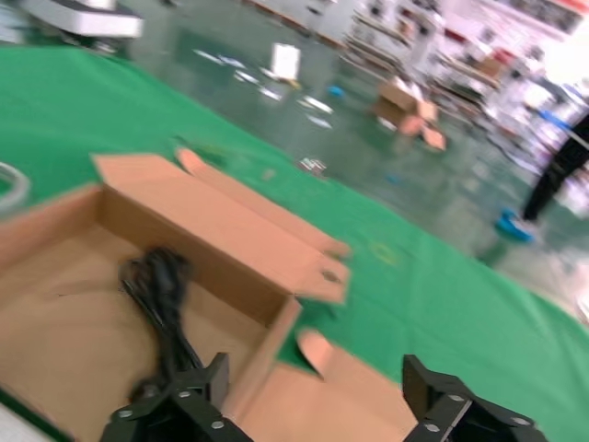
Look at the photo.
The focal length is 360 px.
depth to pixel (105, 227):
39.7 cm
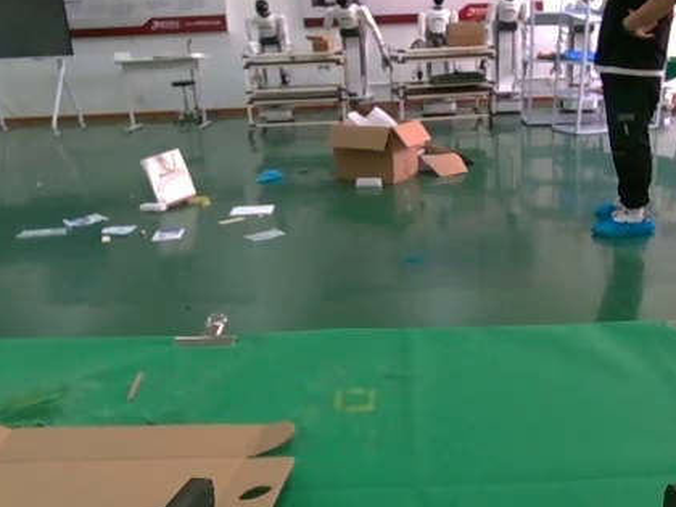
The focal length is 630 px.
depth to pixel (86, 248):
367.7 cm
